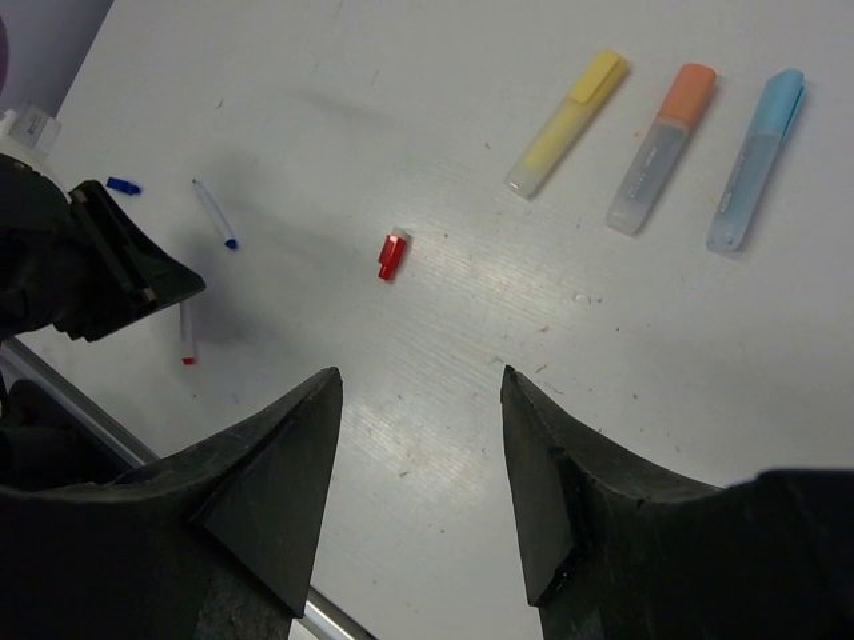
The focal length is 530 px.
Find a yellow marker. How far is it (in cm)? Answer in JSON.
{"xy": [609, 67], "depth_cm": 36.5}
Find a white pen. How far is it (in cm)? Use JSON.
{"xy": [208, 206], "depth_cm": 48.5}
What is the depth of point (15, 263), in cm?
26.8
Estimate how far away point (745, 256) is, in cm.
32.9
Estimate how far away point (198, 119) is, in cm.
51.0
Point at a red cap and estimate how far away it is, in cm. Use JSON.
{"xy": [392, 252], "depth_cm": 40.2}
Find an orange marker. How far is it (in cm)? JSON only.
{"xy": [683, 107], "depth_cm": 34.2}
